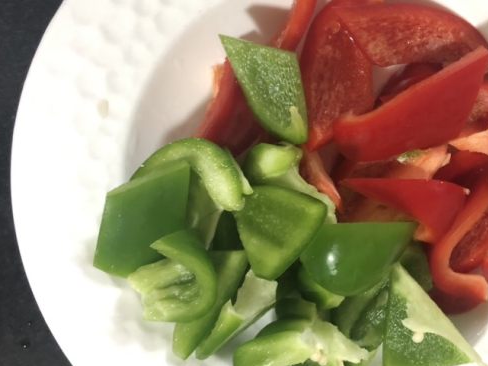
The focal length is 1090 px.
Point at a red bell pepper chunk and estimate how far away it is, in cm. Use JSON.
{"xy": [416, 114], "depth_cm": 39.5}
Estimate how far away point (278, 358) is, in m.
0.385
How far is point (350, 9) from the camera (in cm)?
39.8
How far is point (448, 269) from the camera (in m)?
0.407
